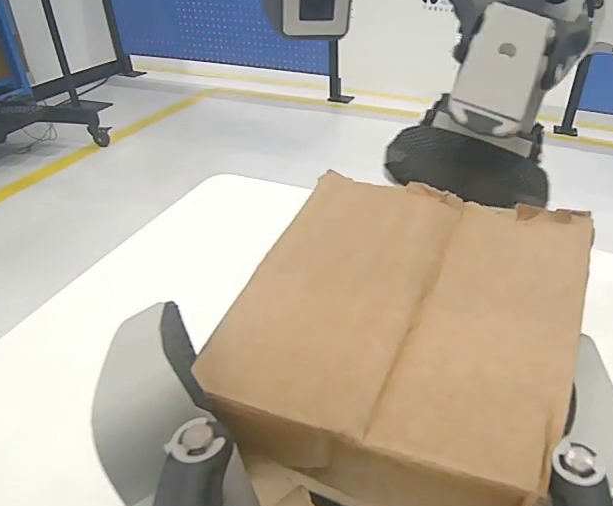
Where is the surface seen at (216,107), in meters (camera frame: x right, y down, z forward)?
(-0.518, -0.846, 3.126)

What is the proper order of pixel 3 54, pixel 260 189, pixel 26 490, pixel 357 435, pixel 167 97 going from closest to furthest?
pixel 357 435
pixel 26 490
pixel 260 189
pixel 3 54
pixel 167 97

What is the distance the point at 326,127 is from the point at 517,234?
2820mm

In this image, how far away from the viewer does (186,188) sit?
220.0 centimetres

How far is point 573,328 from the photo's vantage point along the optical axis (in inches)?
3.61

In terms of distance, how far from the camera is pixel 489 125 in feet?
0.47

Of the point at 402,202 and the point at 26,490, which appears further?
the point at 26,490

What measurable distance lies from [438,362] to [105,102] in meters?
3.50

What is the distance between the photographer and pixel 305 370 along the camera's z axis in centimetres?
9.4

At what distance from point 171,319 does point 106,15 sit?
4.04 meters

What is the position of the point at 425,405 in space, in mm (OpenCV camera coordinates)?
(22, 28, 84)

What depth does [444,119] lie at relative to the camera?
8.05 inches

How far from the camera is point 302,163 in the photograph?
2.42 metres

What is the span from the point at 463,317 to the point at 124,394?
0.226 feet

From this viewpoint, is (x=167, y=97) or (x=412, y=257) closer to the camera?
(x=412, y=257)

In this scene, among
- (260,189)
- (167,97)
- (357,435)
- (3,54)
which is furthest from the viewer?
(167,97)

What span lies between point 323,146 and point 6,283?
5.051ft

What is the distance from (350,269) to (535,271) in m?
0.04

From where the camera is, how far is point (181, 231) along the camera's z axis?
61.3 centimetres

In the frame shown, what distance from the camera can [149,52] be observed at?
368.2 centimetres

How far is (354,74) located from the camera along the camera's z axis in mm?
3207

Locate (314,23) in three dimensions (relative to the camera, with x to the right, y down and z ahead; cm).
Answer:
(0.4, -10.2, 23.5)

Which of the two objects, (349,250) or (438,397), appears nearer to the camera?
(438,397)
